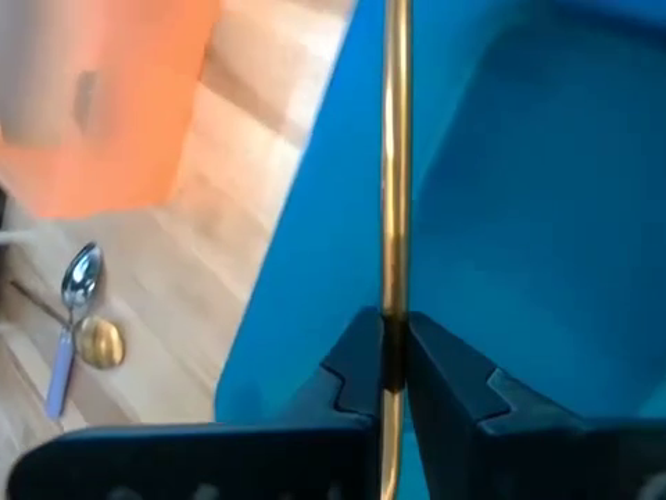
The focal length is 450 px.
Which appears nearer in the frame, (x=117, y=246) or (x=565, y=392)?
(x=565, y=392)

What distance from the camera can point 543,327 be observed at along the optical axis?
6.14 inches

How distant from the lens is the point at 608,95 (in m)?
0.135

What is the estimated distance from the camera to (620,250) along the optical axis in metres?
0.139

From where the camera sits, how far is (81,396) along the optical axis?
0.361 m

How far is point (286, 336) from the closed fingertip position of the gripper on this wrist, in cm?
7.1

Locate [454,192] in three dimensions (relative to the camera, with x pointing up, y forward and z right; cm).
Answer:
(2.2, 16.9, 4.6)

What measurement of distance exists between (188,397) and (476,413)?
25.6cm

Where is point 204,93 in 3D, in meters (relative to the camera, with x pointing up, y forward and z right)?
(0.084, 0.247, -0.069)

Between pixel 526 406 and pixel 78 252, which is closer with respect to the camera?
pixel 526 406

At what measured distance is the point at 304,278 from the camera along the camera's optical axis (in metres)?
0.160

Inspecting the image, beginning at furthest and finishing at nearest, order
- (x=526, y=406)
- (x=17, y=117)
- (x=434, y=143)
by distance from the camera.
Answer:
(x=17, y=117) → (x=434, y=143) → (x=526, y=406)

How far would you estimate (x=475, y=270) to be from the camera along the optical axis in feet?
0.551

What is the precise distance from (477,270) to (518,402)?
110 mm

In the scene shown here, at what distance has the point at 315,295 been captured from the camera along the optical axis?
16.6cm

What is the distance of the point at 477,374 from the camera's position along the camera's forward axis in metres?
0.070

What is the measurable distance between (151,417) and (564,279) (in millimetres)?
274

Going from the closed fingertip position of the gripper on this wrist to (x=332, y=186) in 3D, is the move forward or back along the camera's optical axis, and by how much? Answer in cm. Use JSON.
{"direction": "forward", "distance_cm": 4.0}

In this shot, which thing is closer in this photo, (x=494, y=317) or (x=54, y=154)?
(x=494, y=317)

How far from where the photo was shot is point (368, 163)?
151mm

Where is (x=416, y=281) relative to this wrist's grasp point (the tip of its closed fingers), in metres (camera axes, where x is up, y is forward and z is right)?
(0.006, 0.074, 0.017)

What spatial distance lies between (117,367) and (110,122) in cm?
17.6

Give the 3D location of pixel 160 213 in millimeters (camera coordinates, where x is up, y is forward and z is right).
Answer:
(22, 280, -104)

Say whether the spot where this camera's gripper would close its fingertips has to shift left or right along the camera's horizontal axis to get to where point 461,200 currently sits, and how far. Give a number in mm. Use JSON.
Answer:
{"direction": "right", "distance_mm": 31}

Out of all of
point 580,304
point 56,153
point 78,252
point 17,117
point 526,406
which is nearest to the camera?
point 526,406

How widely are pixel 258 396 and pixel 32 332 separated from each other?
325 millimetres

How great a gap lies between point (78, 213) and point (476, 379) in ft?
0.835
